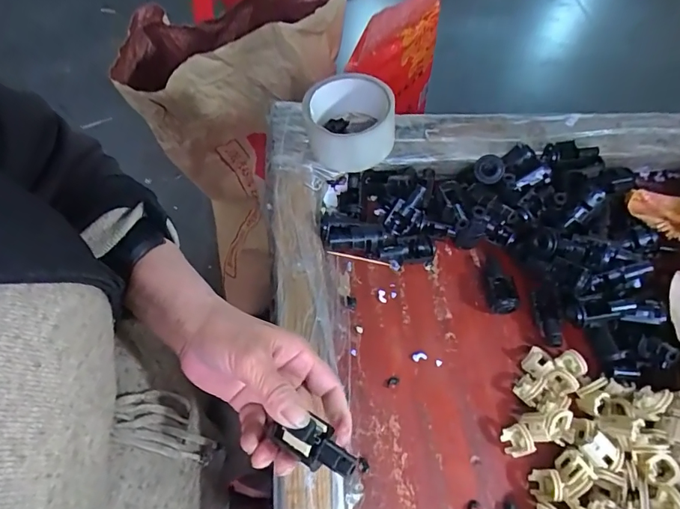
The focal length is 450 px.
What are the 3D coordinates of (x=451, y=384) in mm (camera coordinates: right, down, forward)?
(93, 108, 373)

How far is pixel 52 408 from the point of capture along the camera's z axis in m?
0.18

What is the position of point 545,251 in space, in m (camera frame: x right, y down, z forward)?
(0.187, -0.002, 0.406)

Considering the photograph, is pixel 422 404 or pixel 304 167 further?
pixel 304 167

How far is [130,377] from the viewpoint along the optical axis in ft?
1.03

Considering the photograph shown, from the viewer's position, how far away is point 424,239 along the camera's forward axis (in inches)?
16.72

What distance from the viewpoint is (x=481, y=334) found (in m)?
0.40

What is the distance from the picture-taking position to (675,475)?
0.33 metres

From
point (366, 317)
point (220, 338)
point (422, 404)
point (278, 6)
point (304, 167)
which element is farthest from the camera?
point (278, 6)

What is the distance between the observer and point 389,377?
1.222 feet

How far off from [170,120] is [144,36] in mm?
154

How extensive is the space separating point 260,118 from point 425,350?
1.950 feet

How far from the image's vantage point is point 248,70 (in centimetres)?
69.9

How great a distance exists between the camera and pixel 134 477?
0.933ft

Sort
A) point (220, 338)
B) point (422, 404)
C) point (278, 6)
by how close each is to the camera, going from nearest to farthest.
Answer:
point (220, 338)
point (422, 404)
point (278, 6)

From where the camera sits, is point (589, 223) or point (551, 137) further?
point (551, 137)

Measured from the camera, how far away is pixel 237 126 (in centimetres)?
84.6

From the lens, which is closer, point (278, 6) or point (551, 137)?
point (551, 137)

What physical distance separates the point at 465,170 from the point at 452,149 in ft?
0.09

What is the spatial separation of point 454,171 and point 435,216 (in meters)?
0.08

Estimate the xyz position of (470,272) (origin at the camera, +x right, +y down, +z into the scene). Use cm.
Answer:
(12.7, 1.8, 43.3)

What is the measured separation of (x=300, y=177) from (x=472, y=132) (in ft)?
0.65

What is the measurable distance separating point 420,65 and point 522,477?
69.4 centimetres
